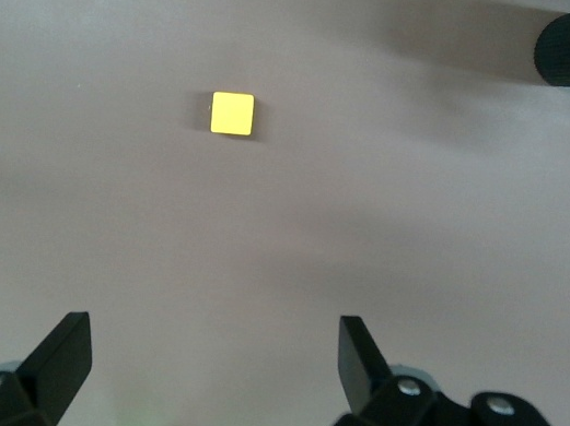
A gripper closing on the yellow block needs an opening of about five centimetres.
